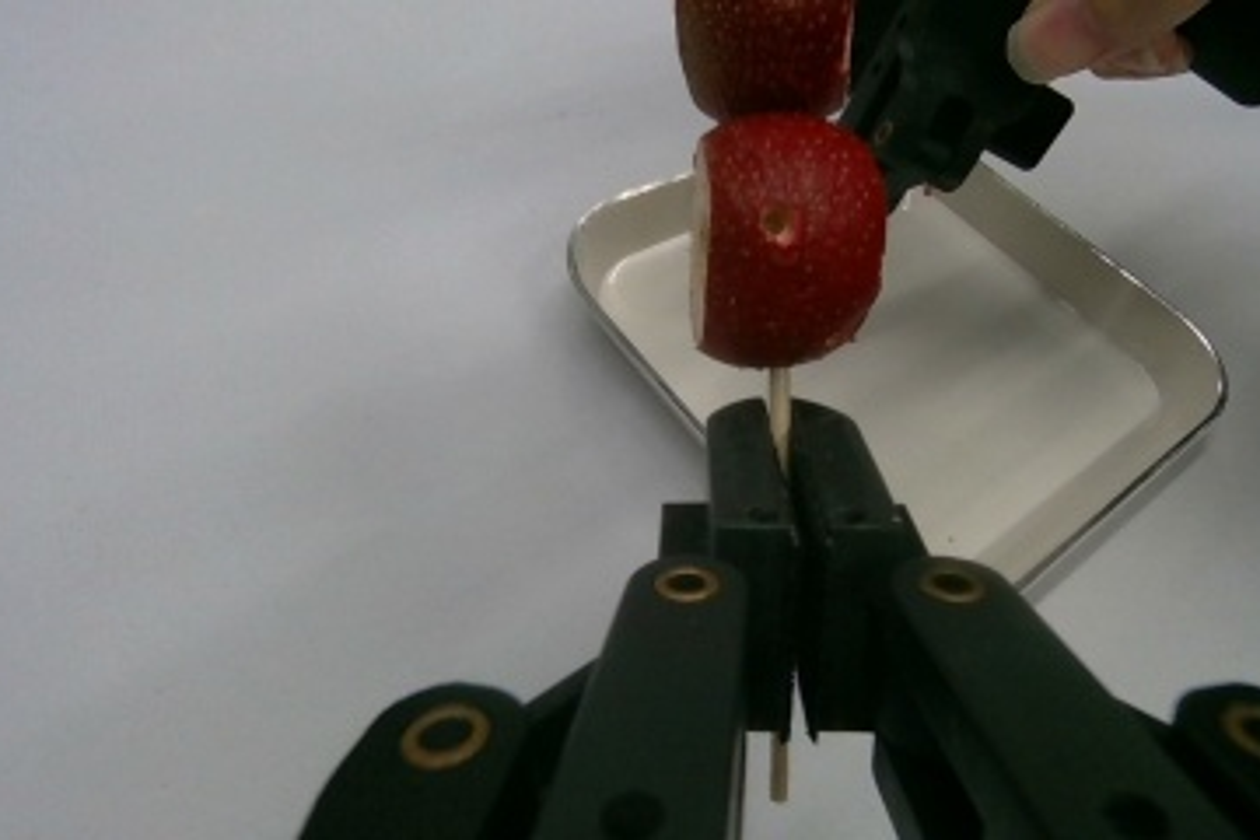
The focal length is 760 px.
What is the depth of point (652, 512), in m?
0.185
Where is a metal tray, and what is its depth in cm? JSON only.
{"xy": [1027, 383], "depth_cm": 22.4}
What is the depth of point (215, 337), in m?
0.198
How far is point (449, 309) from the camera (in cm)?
21.4
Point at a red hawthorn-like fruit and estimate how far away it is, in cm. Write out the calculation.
Pixel: (792, 194)
Edge pixels: (789, 117), (789, 365)
Span in the image = 365 - 117 = 248 px
True span ≈ 2.8 cm
Distance = focal length * true span / span in the image = 760 * 2.8 / 248 = 8.6 cm
